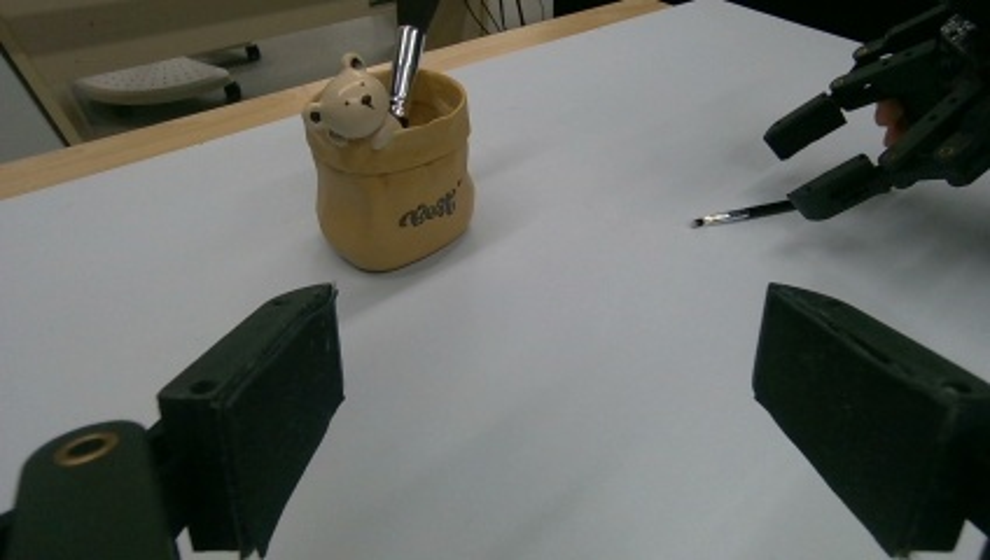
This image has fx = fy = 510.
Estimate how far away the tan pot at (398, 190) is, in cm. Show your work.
Real span ≈ 7.3 cm
Edge pixels: (318, 182), (466, 162)
Span in pixels = √((466 − 318)² + (182 − 162)²) = 149 px
Depth = focal length × real span / span in pixels = 510 × 7.3 / 149 = 25.0 cm
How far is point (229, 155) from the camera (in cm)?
35.0
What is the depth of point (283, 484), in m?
0.075
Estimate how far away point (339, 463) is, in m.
0.195
